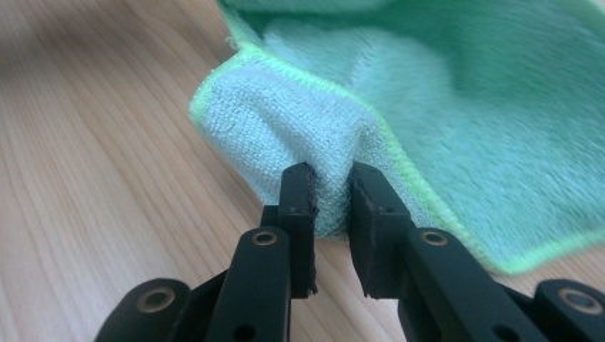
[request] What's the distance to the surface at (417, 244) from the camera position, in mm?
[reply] 66
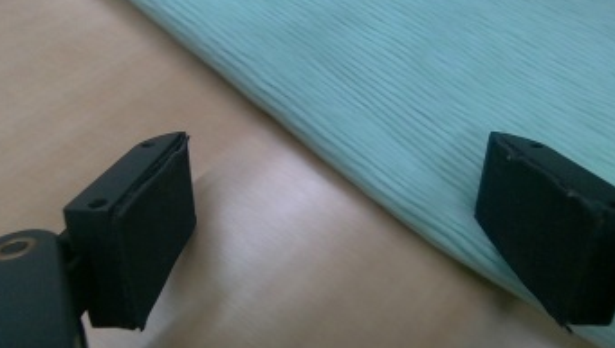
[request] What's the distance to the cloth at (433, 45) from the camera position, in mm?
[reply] 128
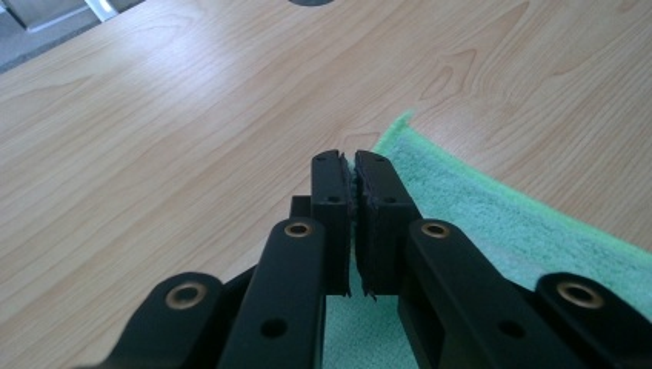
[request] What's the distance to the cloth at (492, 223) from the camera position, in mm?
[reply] 168
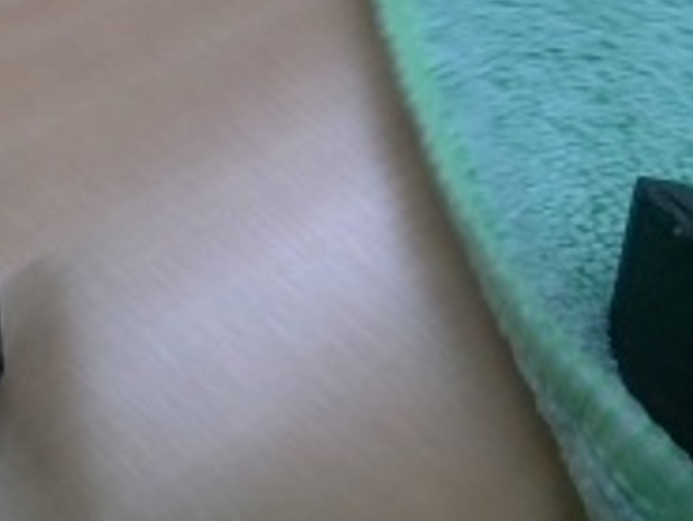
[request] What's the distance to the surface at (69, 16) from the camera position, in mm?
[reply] 136
